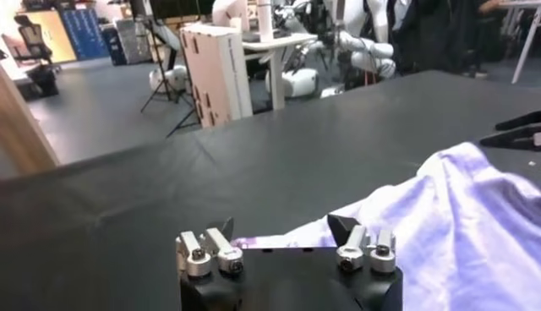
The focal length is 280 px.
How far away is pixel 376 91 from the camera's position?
53.3 centimetres

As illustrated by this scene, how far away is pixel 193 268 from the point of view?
5.83 inches

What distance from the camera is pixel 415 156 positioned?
0.355 meters

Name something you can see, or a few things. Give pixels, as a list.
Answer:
- shirt hem (279,241)

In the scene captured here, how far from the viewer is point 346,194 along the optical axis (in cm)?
30.9
